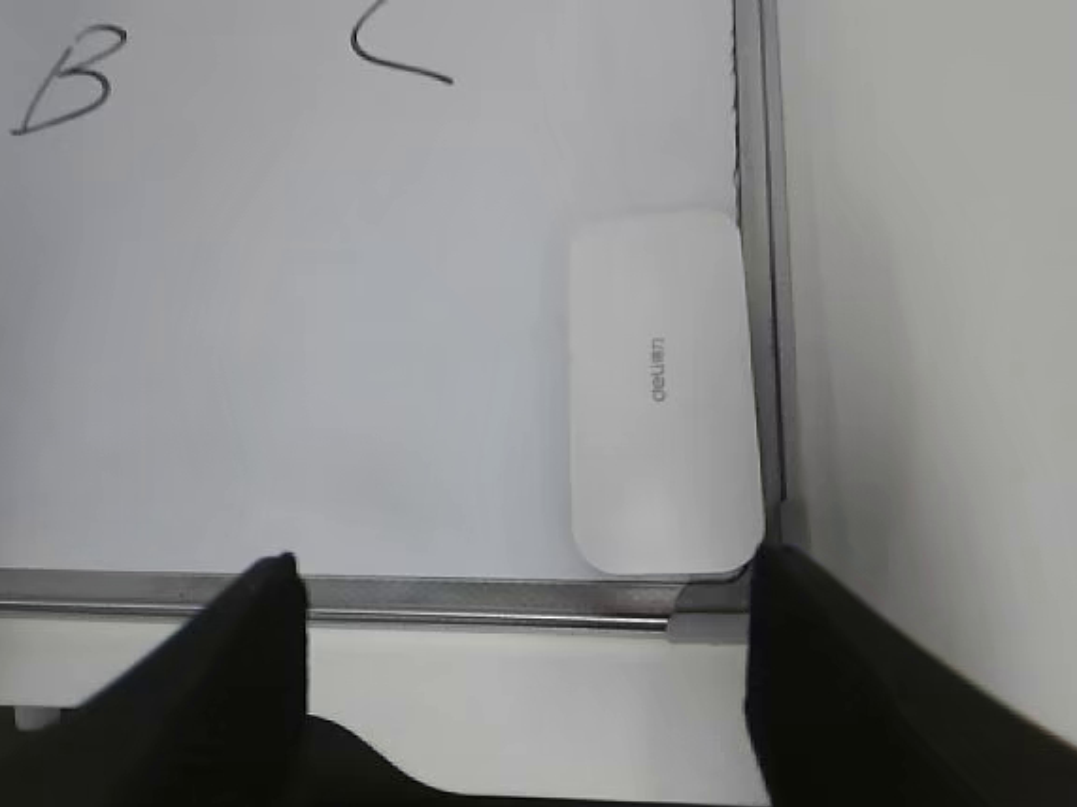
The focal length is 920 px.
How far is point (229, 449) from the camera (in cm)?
36.8
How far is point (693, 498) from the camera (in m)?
0.304
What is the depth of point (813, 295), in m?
0.350
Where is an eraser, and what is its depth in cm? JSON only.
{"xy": [659, 421], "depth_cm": 31.7}
